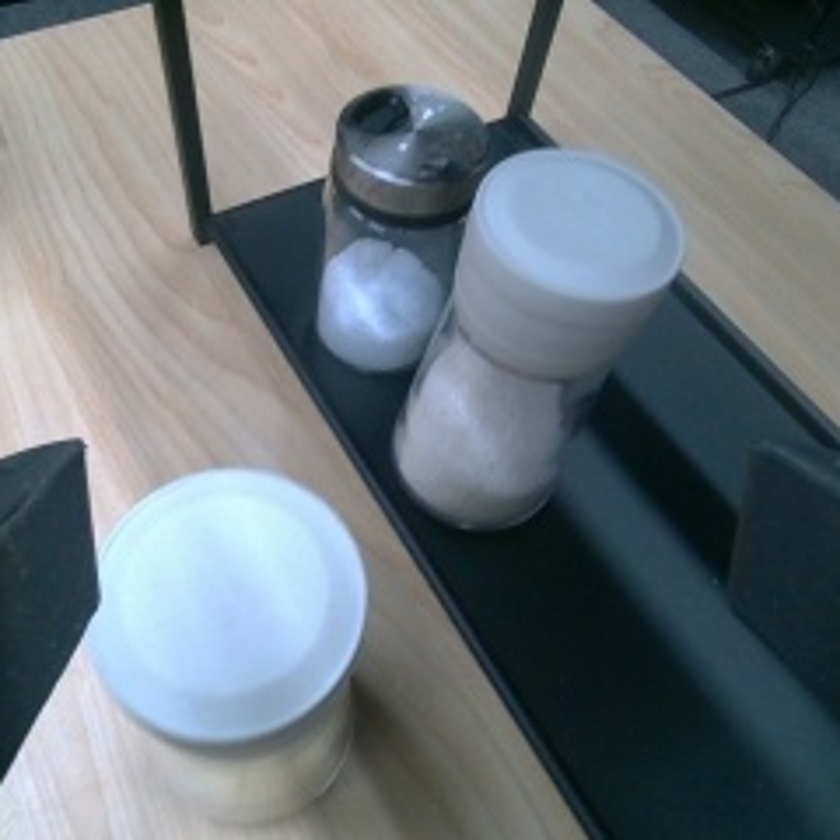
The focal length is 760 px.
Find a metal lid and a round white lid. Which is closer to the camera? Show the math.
Metal lid: pixel (407, 166), depth: about 25.0 cm
Round white lid: pixel (229, 621), depth: about 14.7 cm
Compare the depths: 14.7 < 25.0
Closer: round white lid
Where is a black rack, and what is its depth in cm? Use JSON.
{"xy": [691, 747], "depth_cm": 25.9}
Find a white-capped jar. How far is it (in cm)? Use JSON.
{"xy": [572, 239], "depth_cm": 19.2}
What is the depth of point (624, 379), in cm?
34.1
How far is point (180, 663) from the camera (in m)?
0.143
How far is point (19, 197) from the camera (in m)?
0.393
